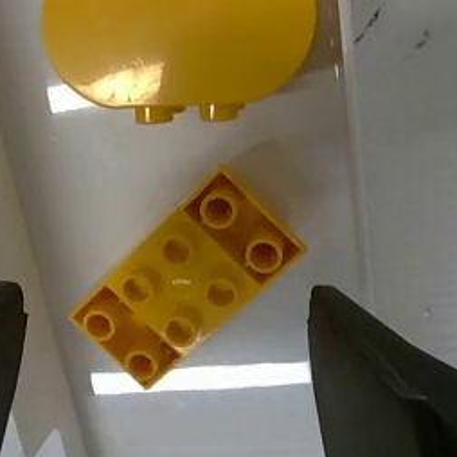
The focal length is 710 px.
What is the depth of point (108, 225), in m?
0.209
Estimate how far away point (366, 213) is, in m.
0.194
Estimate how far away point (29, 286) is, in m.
0.209
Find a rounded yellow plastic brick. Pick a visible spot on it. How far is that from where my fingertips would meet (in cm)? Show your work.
Where the fingertips would meet: pixel (162, 301), depth: about 14.9 cm
Rounded yellow plastic brick: pixel (168, 22), depth: about 15.8 cm
Forward = object depth - fingertip depth = 15.8 - 14.9 = 0.9 cm
Right of the fingertips: about 0.1 cm
Down from the fingertips: about -6.1 cm
Total distance = sqrt(forward^2 + right^2 + down^2) = sqrt(0.9^2 + 0.1^2 + (-6.1)^2) = 6.2 cm
